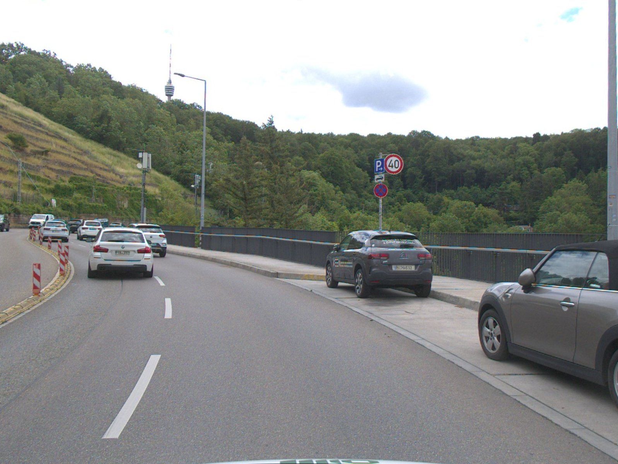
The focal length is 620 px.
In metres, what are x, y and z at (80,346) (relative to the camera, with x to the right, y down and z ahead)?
(-2.99, 1.42, 8.10)

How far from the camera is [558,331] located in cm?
635

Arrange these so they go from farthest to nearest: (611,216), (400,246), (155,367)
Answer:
(400,246), (611,216), (155,367)

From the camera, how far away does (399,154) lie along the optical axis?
1892 centimetres

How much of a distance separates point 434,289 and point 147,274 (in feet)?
28.0

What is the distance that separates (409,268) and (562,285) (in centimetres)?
760

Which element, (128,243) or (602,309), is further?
(128,243)

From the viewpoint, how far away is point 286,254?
89.8 feet

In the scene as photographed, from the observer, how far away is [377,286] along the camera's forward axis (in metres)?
14.7

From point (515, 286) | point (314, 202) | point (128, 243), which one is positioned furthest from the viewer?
point (314, 202)

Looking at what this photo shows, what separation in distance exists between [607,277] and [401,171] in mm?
15794

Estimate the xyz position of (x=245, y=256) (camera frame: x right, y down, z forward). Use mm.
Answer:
(-2954, 1087, 28717)

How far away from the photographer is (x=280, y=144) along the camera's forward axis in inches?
1828

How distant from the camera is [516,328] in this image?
7.19 metres

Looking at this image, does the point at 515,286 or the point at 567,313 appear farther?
the point at 515,286

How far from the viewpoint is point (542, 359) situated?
6.75 metres

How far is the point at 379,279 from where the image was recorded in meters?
13.9

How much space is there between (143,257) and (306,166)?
3076cm

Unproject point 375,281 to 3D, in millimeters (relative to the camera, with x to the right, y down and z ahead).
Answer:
(1466, 1041, 13742)

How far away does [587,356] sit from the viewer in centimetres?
586

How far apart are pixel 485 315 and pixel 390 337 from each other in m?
1.51

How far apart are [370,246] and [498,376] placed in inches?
300

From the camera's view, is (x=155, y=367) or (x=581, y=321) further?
(x=155, y=367)
